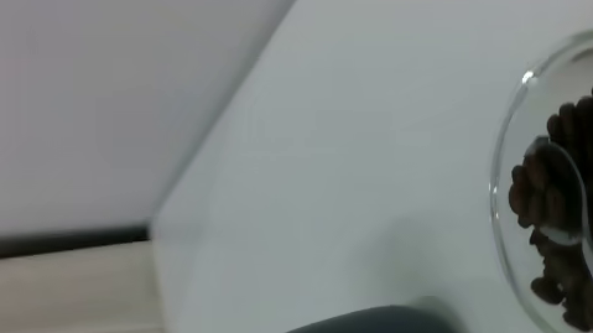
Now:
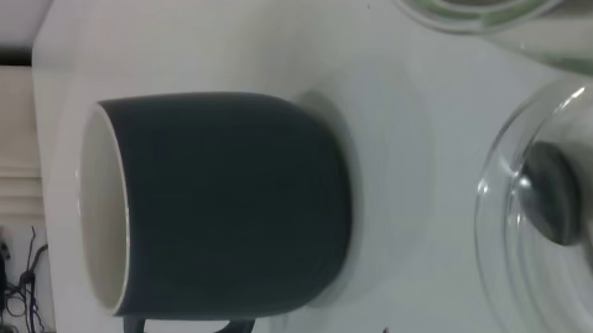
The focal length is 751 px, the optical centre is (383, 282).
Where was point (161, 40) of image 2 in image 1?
[287, 240]
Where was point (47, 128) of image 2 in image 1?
[172, 295]
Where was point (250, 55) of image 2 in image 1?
[372, 262]
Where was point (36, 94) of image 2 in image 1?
[159, 266]
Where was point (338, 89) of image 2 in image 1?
[454, 297]
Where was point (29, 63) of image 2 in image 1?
[146, 239]
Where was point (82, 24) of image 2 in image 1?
[205, 216]
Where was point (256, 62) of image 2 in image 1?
[378, 268]
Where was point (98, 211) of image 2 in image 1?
out of view
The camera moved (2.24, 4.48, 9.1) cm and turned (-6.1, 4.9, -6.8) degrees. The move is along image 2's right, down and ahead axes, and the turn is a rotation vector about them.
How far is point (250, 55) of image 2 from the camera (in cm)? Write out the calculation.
Match in image 1: (372, 262)
Lens distortion: small
Without the rotation = (372, 262) rotated by (6.1, -4.9, 6.8) degrees = (315, 176)
Parallax in y = 176 - 55 = 121 px
Pixels from centre = 176 - 282 = -106 px
Depth = (focal length * move down - pixels from centre * move ahead) / parallax = (751 * 4.48 - (-106) * 9.1) / 121 = (3364.48 - (-964.6)) / 121 = 4329.08 / 121 = 35.8 cm
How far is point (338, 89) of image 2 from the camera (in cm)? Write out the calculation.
Match in image 1: (454, 297)
Lens distortion: small
Without the rotation = (454, 297) rotated by (6.1, -4.9, 6.8) degrees = (392, 222)
Parallax in y = 222 - 89 = 133 px
Pixels from centre = 222 - 282 = -60 px
Depth = (focal length * move down - pixels from centre * move ahead) / parallax = (751 * 4.48 - (-60) * 9.1) / 133 = (3364.48 - (-546)) / 133 = 3910.48 / 133 = 29.4 cm
